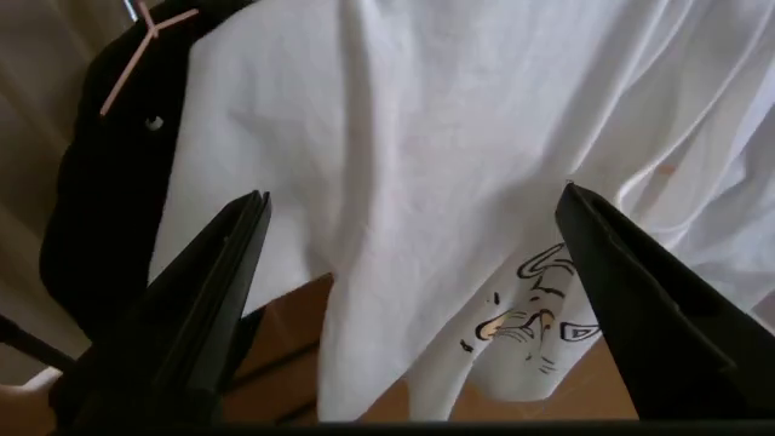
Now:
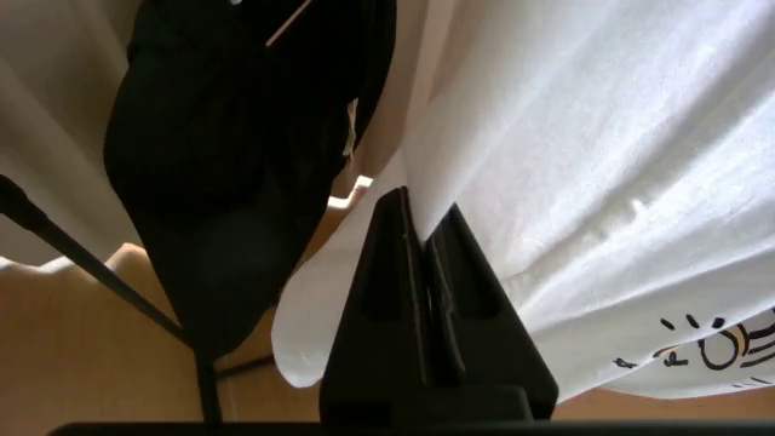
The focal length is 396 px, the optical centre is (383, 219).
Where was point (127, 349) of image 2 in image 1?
out of view
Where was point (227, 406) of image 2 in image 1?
out of view
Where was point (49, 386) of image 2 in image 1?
out of view
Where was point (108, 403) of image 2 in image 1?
out of view
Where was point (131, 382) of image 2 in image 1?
out of view
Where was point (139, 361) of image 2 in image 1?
out of view
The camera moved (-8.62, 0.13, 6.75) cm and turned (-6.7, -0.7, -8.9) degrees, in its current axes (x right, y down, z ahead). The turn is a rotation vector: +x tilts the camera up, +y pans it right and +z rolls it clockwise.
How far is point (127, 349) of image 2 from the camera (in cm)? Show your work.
In image 1: out of view, so can't triangulate
Depth ~ 111.0 cm
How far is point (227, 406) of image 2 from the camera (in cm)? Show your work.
In image 1: out of view, so can't triangulate
Depth ~ 105.0 cm
